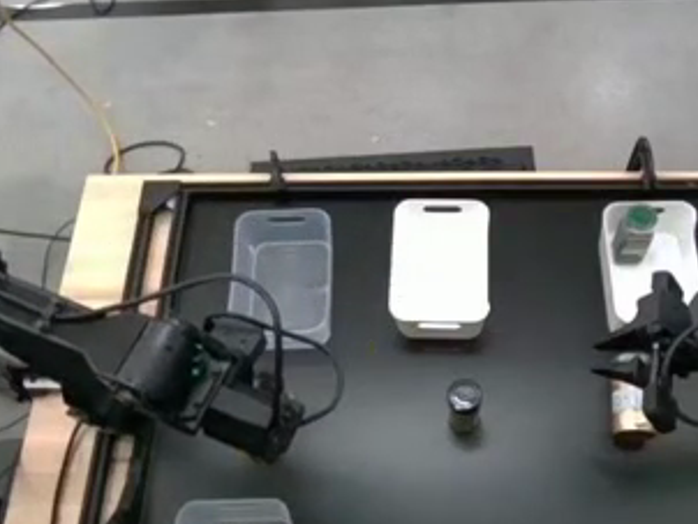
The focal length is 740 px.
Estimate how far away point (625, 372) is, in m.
0.808
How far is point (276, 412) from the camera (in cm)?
65.3
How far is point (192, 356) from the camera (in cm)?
61.6
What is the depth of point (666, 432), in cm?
77.3
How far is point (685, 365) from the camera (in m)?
0.780
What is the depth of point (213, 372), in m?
0.639
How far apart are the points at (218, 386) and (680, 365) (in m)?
0.470
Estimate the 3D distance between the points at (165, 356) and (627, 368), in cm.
47.9
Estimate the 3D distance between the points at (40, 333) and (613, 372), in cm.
56.7
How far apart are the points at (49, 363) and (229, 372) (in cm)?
24.0
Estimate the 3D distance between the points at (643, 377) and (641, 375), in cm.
0.4
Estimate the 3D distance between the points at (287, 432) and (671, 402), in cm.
39.6
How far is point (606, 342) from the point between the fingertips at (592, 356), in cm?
2.3
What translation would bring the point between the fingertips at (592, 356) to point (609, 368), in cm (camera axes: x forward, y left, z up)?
-3.3, -1.2, -1.0
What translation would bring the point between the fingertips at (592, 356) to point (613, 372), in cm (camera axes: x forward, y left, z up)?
-4.2, -1.5, -1.4
